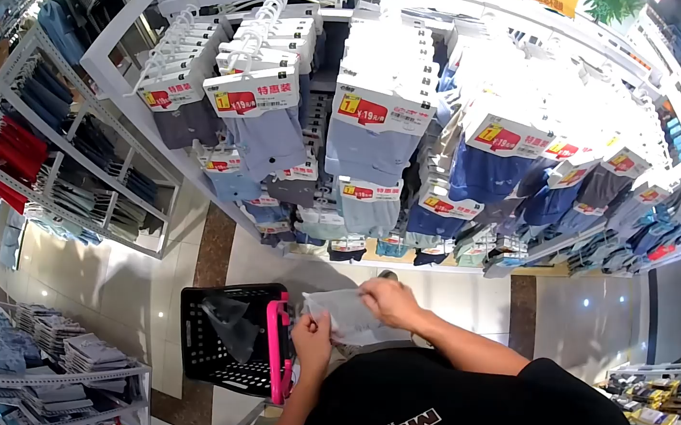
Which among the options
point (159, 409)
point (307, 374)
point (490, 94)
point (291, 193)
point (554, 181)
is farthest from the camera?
point (159, 409)

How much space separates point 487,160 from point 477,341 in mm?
291

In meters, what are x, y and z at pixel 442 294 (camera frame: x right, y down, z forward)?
(0.589, 0.474, 1.583)

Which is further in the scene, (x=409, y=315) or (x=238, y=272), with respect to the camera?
(x=238, y=272)

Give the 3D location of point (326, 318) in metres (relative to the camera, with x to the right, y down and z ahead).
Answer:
(-0.026, 0.196, 0.518)

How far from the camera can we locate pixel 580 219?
64.8 centimetres

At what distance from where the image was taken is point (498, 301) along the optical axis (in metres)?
1.595

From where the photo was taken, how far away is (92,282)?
5.460 feet

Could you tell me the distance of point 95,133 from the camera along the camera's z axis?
1022mm

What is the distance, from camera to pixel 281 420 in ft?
1.259

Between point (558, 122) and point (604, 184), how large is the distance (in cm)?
18.5

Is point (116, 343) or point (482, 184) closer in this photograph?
point (482, 184)

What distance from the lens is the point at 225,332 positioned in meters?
1.233

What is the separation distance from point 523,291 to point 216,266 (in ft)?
6.277

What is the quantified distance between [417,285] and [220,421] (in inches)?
61.52

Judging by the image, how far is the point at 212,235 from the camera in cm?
171.7

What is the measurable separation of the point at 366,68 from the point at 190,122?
32.5 centimetres

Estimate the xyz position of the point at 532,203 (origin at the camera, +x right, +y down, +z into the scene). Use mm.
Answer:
(332, -16, 431)

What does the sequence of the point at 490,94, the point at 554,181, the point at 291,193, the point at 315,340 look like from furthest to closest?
the point at 291,193 → the point at 315,340 → the point at 554,181 → the point at 490,94

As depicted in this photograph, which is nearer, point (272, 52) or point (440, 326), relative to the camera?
point (272, 52)

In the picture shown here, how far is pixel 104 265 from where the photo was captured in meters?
1.693

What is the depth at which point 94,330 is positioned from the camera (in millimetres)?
1434

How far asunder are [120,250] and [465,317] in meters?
2.395
